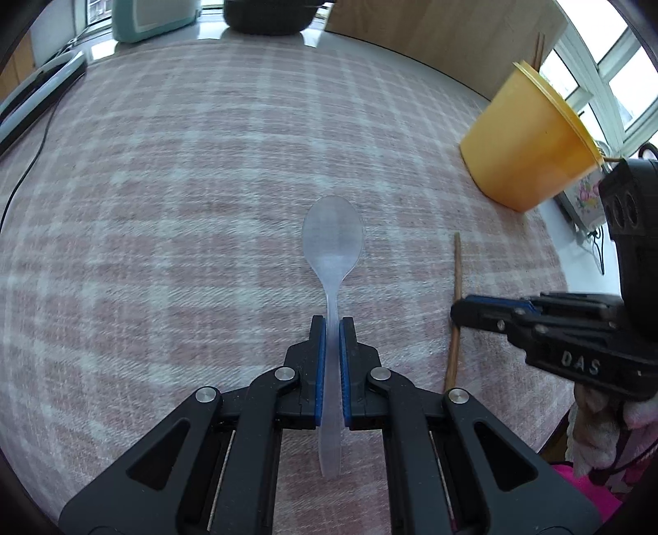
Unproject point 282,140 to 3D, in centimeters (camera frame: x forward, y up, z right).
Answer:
(17.1, 8.9, -3.5)

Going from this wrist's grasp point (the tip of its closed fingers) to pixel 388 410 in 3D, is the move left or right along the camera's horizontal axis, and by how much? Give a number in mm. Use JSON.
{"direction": "right", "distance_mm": 18}

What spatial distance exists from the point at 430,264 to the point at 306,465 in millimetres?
149

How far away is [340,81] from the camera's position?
0.234 m

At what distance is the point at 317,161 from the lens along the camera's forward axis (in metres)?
0.172

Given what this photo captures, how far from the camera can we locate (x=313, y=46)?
0.265m

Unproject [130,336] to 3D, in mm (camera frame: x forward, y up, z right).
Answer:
(94, -39, -100)

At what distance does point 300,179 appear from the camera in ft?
0.530

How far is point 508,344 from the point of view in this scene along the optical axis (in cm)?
16.6

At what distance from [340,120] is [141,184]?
0.169 meters

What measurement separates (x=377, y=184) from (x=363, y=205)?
26mm

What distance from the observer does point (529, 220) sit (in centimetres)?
25.7

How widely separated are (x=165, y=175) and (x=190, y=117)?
0.063 metres

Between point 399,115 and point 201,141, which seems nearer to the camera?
point 201,141

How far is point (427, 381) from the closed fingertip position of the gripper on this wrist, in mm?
72

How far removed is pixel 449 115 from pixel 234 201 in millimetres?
325

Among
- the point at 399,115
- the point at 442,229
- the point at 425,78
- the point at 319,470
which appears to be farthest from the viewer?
the point at 425,78

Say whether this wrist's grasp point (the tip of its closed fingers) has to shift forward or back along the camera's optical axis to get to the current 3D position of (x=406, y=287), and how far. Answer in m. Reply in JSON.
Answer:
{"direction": "forward", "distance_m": 0.024}

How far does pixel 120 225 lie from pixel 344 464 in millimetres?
184

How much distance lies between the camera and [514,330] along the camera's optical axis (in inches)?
3.99

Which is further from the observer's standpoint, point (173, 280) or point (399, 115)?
point (399, 115)

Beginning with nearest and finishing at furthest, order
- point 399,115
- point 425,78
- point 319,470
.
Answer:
point 319,470
point 399,115
point 425,78

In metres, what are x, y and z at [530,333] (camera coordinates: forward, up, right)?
(0.088, -0.035, 0.095)

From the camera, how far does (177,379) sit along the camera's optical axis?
0.315 feet

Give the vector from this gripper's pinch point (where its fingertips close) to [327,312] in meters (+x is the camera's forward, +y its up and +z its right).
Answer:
(0.002, 0.007, -0.001)

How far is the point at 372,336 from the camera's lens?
0.136 m

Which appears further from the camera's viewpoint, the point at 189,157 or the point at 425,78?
the point at 425,78
